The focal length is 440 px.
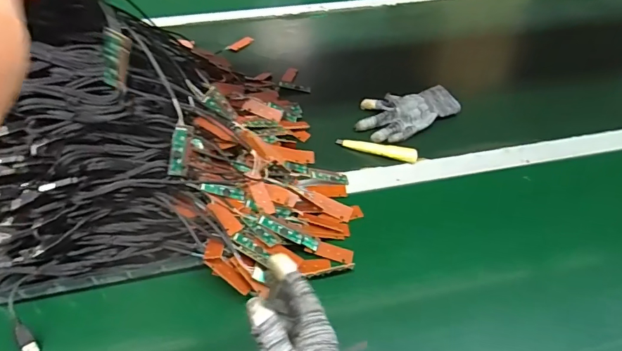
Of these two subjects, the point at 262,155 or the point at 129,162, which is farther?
the point at 262,155

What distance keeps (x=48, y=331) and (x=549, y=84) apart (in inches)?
65.59

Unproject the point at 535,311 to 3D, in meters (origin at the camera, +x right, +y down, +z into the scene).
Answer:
(0.277, 0.167, 0.550)

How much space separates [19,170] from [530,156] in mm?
682

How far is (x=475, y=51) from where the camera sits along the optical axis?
1723 millimetres

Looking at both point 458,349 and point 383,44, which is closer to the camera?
point 458,349

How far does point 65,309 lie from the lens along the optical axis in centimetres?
59.5

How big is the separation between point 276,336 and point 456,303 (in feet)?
1.084

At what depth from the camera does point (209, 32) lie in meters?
0.989

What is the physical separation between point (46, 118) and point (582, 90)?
63.33 inches

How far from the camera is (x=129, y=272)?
0.519 m

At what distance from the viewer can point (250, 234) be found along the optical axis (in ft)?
1.734

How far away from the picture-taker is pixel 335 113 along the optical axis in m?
0.769

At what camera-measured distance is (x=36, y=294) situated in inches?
19.87

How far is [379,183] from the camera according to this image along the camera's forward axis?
641mm

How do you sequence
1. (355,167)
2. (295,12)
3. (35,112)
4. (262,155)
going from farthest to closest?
(295,12) → (355,167) → (262,155) → (35,112)

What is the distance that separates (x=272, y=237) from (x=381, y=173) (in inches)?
8.30

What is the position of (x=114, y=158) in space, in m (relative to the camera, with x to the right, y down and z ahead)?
(-0.225, -0.019, 0.508)

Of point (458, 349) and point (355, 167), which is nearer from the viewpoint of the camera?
point (458, 349)

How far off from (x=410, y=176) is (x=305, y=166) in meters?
0.153

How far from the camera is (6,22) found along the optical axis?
0.222 m

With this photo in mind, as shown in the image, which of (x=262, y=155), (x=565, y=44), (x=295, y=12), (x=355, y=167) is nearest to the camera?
(x=262, y=155)

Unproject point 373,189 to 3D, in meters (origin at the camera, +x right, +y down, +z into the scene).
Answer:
(0.090, 0.021, 0.634)
